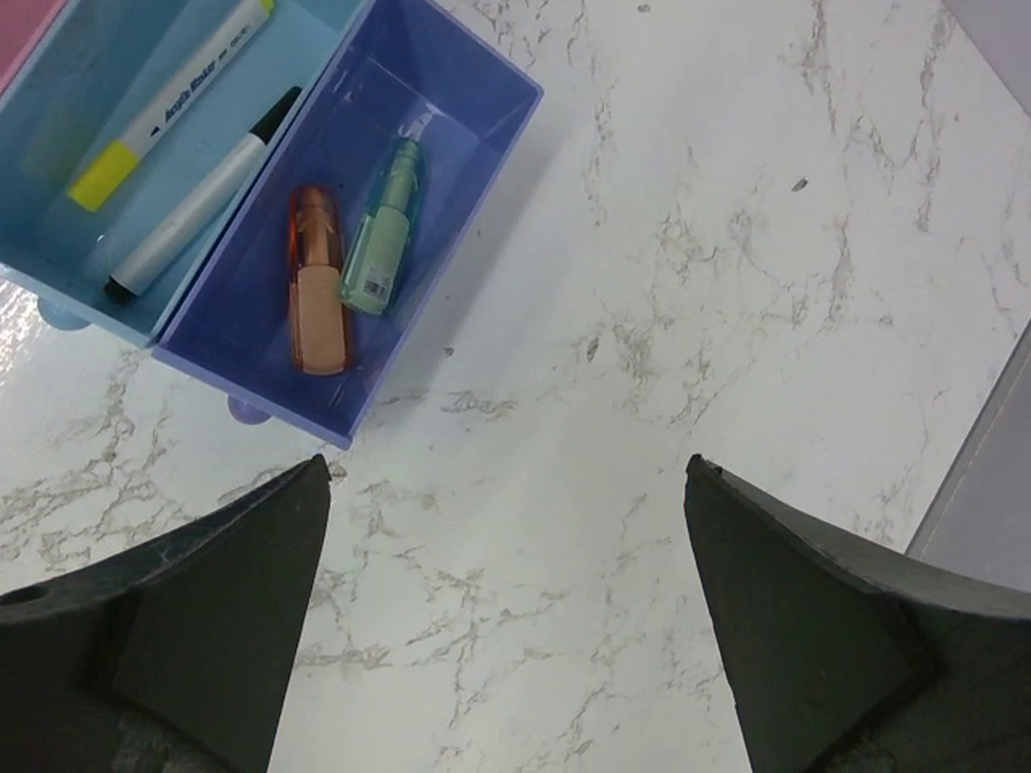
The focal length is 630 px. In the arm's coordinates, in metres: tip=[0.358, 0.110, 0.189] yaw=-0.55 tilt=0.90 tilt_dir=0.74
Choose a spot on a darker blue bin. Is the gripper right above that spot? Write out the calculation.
Darker blue bin: at (409, 73)
Where the gripper would land: (391, 426)
Gap right in the image ≈ 0.006 m
Gap up in the image ≈ 0.166 m
Image right, in the arm's axes = (cos(yaw), sin(yaw)) = (cos(-0.55), sin(-0.55)) = (0.853, -0.523)
Image up, in the arm's axes = (-sin(yaw), cos(yaw)) = (0.523, 0.853)
Move = gap right × image right + gap up × image up = 0.006 × (0.853, -0.523) + 0.166 × (0.523, 0.853) = (0.092, 0.138) m
Goal = tip + move = (0.358, 0.110) + (0.092, 0.138) = (0.450, 0.248) m
Length of the move = √(0.092² + 0.138²) = 0.166 m
Lined up (within 0.02 m)? 0.166 ≥ 0.02, so no
